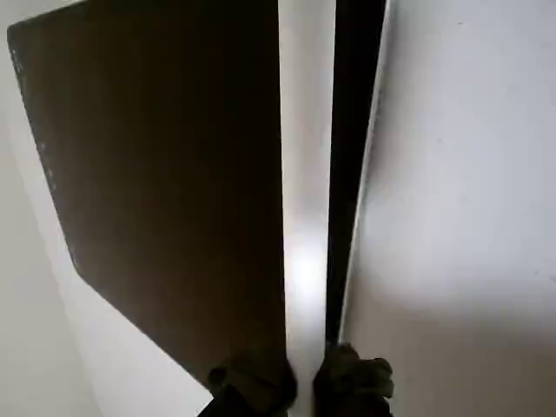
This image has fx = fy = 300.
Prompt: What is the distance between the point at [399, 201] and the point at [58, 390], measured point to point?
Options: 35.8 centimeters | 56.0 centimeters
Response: 56.0 centimeters

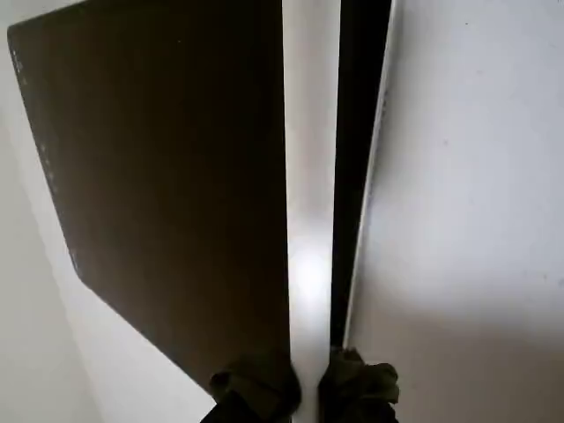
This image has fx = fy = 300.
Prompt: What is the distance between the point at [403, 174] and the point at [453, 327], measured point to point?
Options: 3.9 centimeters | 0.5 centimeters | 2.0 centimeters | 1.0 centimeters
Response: 3.9 centimeters

